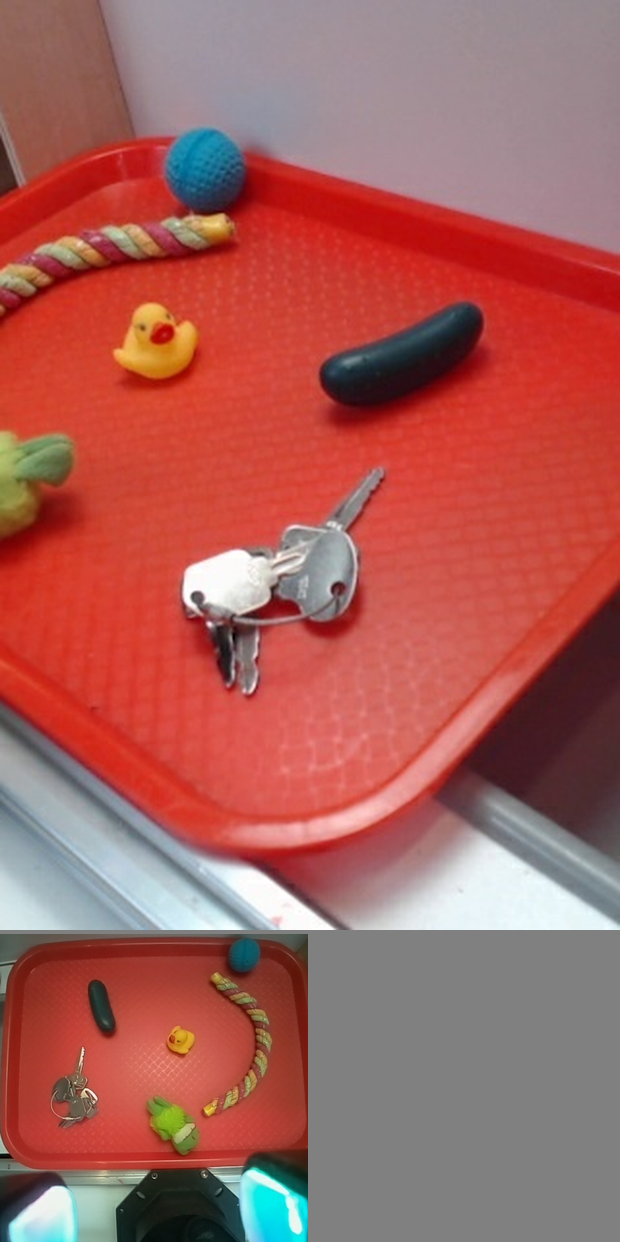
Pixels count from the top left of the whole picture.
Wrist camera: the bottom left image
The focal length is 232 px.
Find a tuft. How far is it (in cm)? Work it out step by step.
Pixel: (173, 1121)
Edges: (148, 1101), (195, 1145)
Apparent size = √((195 − 148)² + (1145 − 1101)²) = 64 px
True size ≈ 7.3 cm
Distance = focal length × true size ÷ apparent size = 232 × 7.3 ÷ 64 = 26.5 cm
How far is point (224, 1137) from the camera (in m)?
0.28
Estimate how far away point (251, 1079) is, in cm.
27.6
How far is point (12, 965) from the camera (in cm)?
30.5
